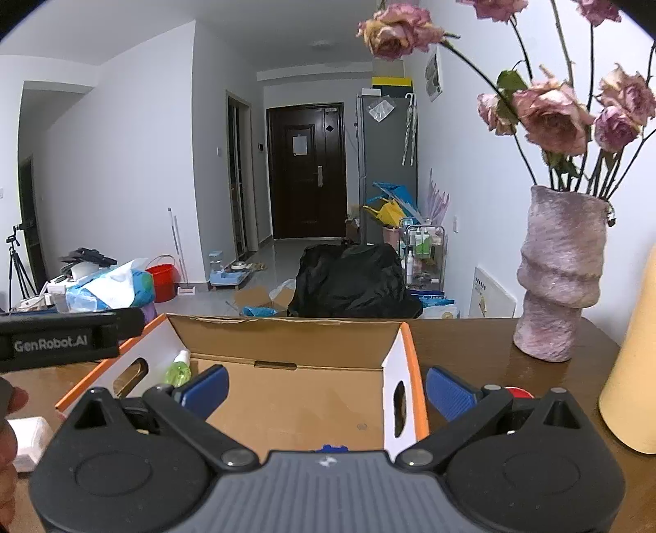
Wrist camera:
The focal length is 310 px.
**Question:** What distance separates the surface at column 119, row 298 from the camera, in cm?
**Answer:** 38.0 centimetres

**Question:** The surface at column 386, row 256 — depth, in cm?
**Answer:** 144.6 centimetres

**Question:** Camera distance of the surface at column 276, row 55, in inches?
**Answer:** 120.8 inches

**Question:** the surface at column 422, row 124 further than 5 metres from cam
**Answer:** No

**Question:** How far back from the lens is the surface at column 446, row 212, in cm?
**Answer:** 180.1 centimetres

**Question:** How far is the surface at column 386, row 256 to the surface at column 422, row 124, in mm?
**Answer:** 1610 millimetres

